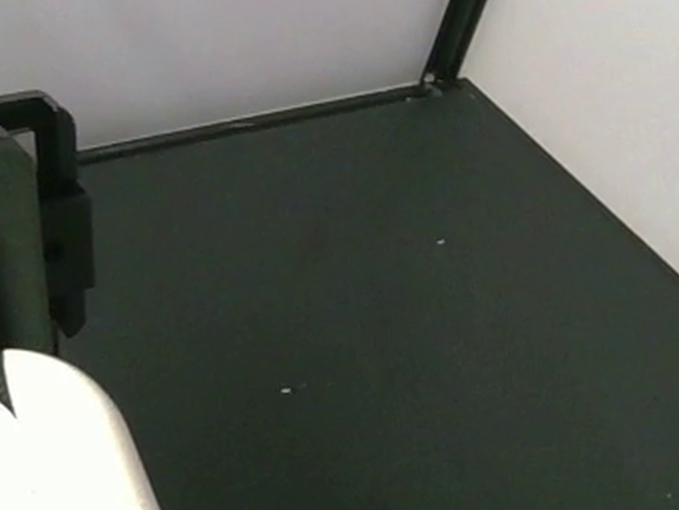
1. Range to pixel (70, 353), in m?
0.592 m.
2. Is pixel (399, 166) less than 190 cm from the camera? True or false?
True.
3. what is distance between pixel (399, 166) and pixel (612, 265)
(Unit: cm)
21.4 cm.
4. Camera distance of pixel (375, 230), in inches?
30.1 in.
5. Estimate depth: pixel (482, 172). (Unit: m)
0.866 m.
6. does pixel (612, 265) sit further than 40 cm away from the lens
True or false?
True.
